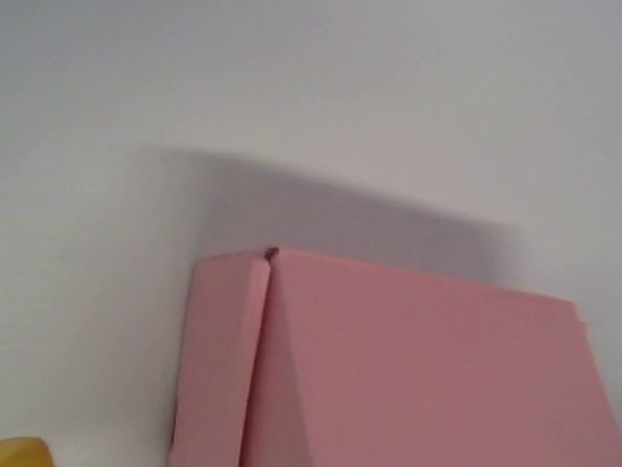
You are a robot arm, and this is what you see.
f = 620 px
> Of pixel (51, 16) and pixel (316, 76), which has the smaller depth?
That's pixel (51, 16).
> Which object, pixel (60, 392) or pixel (428, 198), has more distance to the camera?
The more distant is pixel (428, 198).
> How far is pixel (36, 8) from me, looking through this camera?
Pixel (36, 8) sits about 172mm away.
> Does pixel (336, 158) appear deeper in the image than pixel (137, 181)? Yes or no?
yes
> How far is it from pixel (316, 76) over to pixel (36, 8)?
It comes to 94mm.
